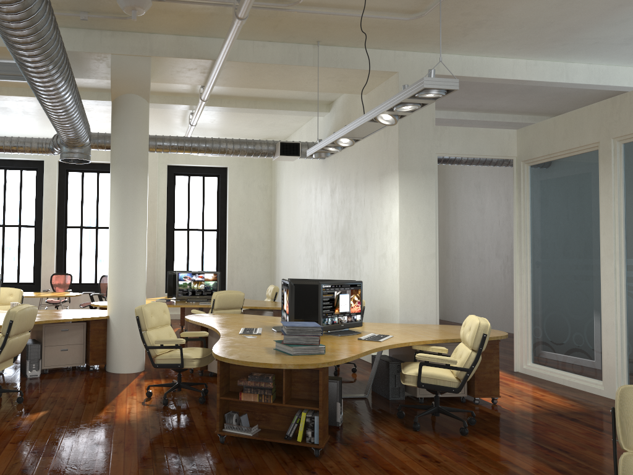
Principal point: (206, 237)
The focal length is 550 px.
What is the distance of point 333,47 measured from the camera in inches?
294

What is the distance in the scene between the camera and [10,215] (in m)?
19.1

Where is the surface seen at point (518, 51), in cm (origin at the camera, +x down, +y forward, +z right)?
(-257, 755, 430)

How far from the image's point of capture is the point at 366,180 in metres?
8.55

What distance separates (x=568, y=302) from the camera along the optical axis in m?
6.91

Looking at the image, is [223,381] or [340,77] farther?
[340,77]

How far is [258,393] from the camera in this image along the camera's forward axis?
435cm

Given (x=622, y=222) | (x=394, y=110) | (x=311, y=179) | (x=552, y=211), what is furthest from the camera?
(x=311, y=179)

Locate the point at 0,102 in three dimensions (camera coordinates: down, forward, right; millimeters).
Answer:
(-2558, 10431, -3933)

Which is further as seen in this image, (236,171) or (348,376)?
(236,171)

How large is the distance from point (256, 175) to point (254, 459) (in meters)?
10.8

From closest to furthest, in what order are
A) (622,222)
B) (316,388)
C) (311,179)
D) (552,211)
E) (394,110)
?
1. (316,388)
2. (394,110)
3. (622,222)
4. (552,211)
5. (311,179)

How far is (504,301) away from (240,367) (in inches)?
391

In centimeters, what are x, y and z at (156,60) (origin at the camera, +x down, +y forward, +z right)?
(-235, 729, -67)

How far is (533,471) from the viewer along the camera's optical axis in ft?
13.0

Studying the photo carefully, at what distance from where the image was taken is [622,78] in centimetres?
806

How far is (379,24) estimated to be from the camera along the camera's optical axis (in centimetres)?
678

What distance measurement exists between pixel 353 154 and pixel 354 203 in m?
0.81

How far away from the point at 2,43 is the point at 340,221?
19.7 ft

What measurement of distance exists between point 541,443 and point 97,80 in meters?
7.72

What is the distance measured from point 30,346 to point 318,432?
13.4 feet

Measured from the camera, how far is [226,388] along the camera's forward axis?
464 cm
